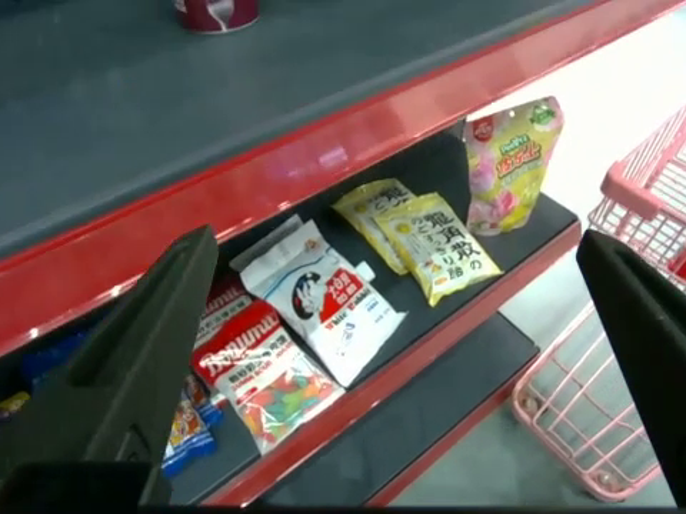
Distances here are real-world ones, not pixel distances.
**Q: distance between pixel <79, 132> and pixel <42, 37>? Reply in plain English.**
Around 16.3 cm, point to point.

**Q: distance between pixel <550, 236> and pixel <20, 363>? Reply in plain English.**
Around 78.8 cm, point to point.

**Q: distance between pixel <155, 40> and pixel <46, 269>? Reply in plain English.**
Around 21.2 cm, point to point.

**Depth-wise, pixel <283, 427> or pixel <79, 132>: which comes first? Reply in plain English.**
Pixel <79, 132>, I think.

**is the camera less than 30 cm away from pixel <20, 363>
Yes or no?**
No

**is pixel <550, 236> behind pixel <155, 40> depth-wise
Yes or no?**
Yes

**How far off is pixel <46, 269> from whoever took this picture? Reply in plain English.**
22.7 cm from the camera.

